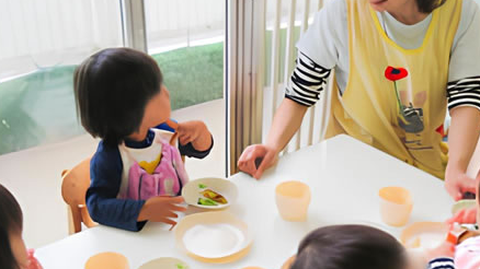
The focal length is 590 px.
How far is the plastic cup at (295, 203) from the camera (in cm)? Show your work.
Edges: (292, 180), (292, 221)
Real size ≈ 10.1 cm
Apparent size = 221 − 180 = 41 px
Distance from the camera = focal length × real size / apparent size = 590 × 10.1 / 41 = 145.3 cm
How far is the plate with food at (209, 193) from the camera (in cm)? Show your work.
Edges: (181, 193), (237, 193)
Real size ≈ 14.2 cm
Apparent size = 237 − 181 = 56 px
Distance from the camera = focal length × real size / apparent size = 590 × 14.2 / 56 = 149.6 cm
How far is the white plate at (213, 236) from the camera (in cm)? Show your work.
Edges: (175, 236), (251, 236)
Real size ≈ 17.8 cm
Apparent size = 251 − 175 = 76 px
Distance from the camera = focal length × real size / apparent size = 590 × 17.8 / 76 = 138.2 cm
